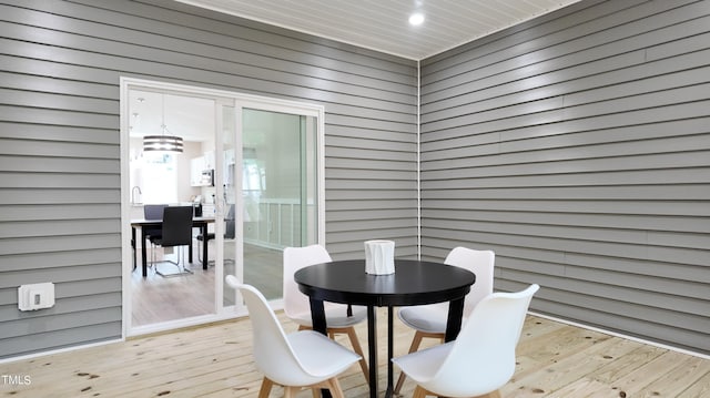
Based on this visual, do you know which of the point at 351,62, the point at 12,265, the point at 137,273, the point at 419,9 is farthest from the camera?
the point at 137,273

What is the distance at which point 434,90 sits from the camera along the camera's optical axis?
474cm

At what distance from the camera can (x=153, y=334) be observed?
3.28m

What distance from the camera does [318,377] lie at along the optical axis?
1.56m

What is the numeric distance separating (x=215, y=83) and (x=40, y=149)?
4.51 ft

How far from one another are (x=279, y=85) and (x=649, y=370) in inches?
143

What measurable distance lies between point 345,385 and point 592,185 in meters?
2.51

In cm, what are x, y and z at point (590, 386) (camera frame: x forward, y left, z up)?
(237, -137, -109)

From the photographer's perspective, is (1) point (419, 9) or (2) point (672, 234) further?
(1) point (419, 9)

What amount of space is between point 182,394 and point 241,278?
149 cm

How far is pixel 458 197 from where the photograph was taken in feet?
14.6

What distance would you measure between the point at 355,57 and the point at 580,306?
10.6 ft

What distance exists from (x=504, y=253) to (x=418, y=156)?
5.16 ft

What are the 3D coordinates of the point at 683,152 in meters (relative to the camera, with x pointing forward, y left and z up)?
(2.84, -2.29, 0.33)

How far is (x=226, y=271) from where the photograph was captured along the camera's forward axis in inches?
145

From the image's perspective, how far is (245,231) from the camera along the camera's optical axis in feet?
12.4

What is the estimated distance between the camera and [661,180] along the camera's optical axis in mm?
2941

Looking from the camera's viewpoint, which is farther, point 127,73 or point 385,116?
point 385,116

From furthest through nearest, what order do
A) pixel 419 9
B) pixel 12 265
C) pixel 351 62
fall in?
pixel 351 62
pixel 419 9
pixel 12 265

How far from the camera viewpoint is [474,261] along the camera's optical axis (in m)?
2.51

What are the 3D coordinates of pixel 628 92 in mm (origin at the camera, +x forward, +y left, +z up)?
(3105, -2086, 812)

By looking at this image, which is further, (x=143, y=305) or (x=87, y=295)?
(x=143, y=305)

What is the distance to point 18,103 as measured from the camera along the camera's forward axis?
2773 mm
